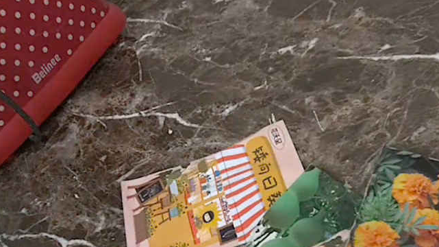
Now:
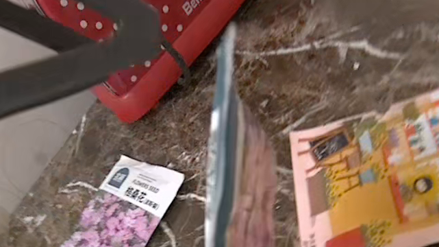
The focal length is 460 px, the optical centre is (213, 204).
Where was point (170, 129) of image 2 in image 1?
[23, 178]
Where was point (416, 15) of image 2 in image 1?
[209, 97]
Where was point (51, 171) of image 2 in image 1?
out of view
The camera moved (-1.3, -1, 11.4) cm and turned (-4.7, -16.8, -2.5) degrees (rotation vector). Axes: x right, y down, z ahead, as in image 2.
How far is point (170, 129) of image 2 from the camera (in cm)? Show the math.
Same point in image 1: (23, 178)
Lens distortion: small, but non-square pixels can throw off triangulation
Depth: about 47.5 cm
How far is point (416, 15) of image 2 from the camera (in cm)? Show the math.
Same point in image 1: (209, 97)
Lens distortion: small, but non-square pixels can throw off triangulation
Depth: about 35.8 cm
